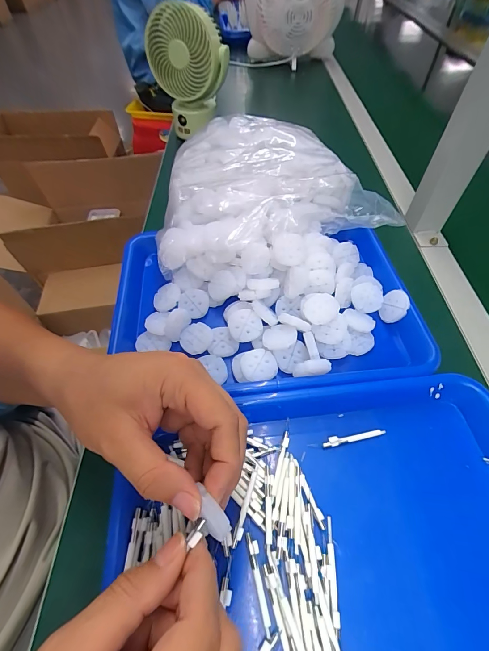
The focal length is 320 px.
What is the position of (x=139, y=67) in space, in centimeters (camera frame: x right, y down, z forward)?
(-39.5, -97.5, 118.8)

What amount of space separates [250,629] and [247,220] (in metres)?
0.350

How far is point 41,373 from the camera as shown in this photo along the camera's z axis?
0.756 ft

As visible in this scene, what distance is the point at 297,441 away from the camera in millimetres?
290

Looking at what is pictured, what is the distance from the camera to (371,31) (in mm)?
1864

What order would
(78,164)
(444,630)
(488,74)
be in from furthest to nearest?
(78,164) → (488,74) → (444,630)

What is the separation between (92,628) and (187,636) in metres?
0.047

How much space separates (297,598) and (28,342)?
0.284 metres

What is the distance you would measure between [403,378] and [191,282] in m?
0.251

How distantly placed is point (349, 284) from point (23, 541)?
403 mm

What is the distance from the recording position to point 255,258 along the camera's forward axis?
1.198ft

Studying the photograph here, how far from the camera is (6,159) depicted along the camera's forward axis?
1107 mm

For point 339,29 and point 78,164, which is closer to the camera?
point 78,164

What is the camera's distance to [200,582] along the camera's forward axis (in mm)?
158

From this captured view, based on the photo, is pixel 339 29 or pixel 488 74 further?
pixel 339 29

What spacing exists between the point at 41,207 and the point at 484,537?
4.575 feet

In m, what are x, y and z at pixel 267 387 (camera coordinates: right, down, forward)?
(0.022, 0.058, 0.293)

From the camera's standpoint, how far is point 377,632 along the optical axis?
0.218 metres

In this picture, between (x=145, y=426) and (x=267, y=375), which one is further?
(x=267, y=375)

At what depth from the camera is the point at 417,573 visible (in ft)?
0.775

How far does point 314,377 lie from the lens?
30.1 cm

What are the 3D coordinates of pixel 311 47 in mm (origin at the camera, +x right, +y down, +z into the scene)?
(188, -785, 887)

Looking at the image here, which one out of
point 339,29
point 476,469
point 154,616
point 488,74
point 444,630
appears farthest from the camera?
point 339,29
